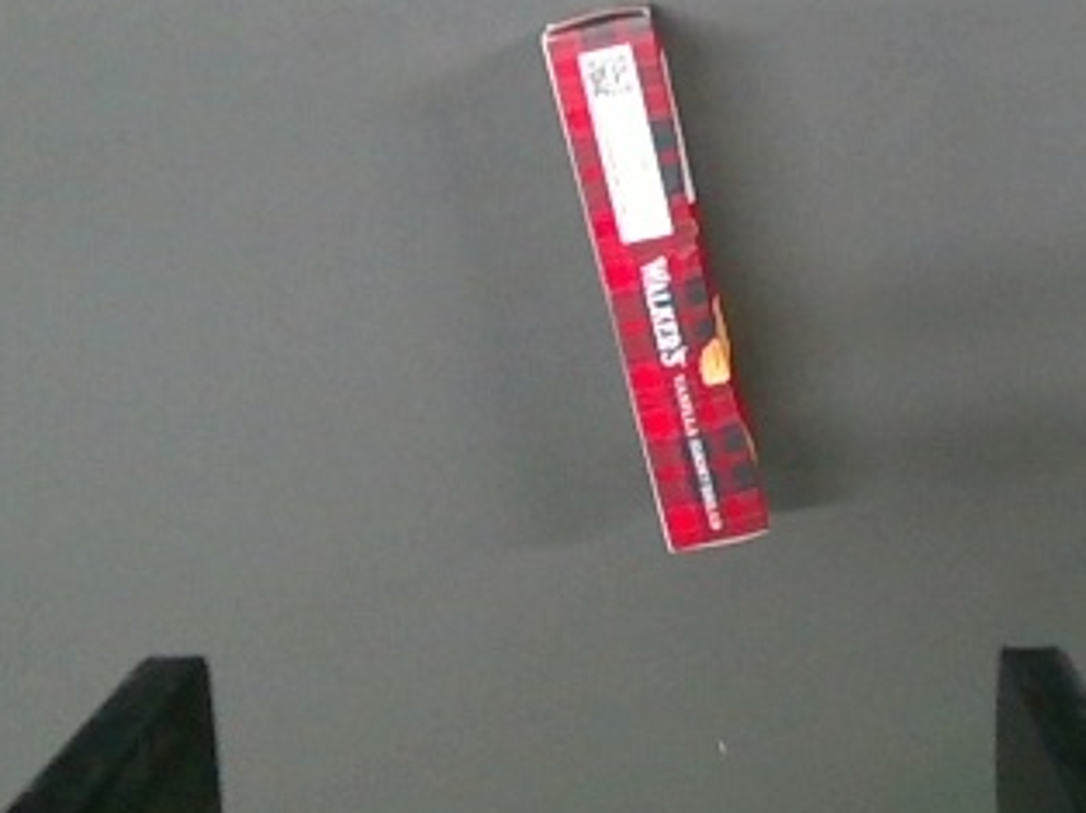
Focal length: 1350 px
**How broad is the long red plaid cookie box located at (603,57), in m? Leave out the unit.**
0.039

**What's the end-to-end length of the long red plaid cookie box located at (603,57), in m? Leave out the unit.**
0.217

